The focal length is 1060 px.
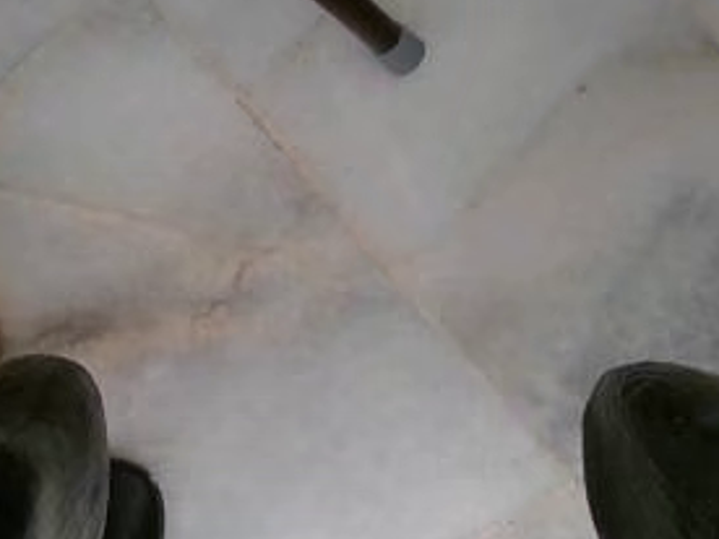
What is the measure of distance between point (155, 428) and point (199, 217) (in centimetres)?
13.5

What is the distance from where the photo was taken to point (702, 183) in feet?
2.342

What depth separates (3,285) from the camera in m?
0.636

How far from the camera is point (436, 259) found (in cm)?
67.9

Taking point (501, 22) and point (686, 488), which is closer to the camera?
point (686, 488)

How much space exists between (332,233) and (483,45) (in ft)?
0.507

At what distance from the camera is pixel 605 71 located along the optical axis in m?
0.710

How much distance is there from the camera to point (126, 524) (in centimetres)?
61.7

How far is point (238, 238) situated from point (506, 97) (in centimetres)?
19.3

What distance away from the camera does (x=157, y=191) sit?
25.78 inches

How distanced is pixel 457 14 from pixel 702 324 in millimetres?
250

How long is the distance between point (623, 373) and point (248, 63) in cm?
58.8

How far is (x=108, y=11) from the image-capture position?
0.658 meters

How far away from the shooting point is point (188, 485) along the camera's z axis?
2.113ft

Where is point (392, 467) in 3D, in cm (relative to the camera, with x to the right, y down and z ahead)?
(1.9, 12.5, 66.4)

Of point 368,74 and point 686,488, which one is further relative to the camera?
point 368,74

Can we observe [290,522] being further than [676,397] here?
Yes

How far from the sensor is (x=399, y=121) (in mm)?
683

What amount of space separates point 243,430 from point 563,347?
209 mm

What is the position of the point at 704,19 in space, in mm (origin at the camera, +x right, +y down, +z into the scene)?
(217, -159, 725)

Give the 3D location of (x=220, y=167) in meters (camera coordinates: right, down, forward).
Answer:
(-0.089, -0.063, 0.662)
